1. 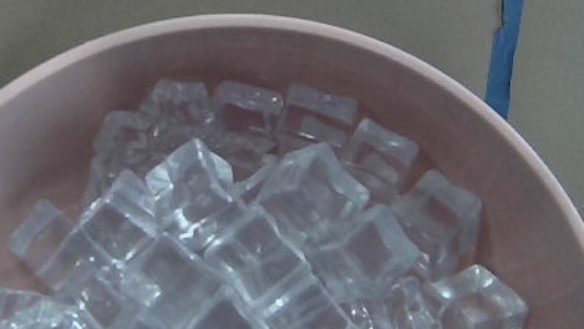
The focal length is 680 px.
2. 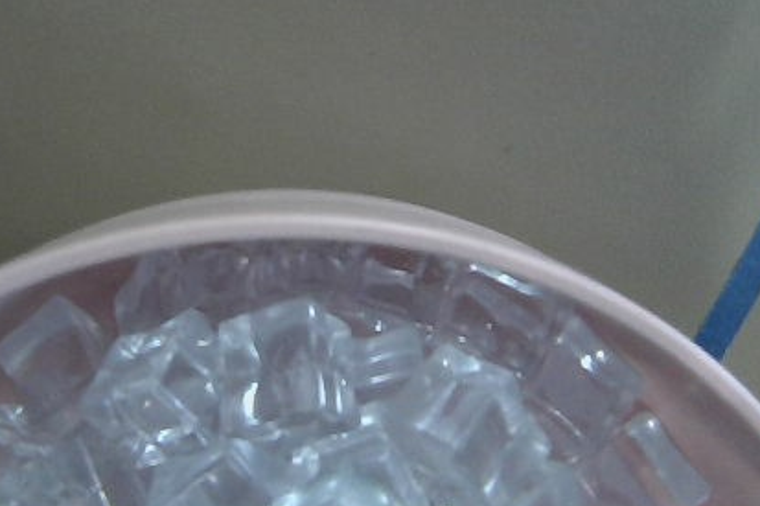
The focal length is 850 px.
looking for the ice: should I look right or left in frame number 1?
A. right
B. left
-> A
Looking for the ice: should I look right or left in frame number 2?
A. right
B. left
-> B
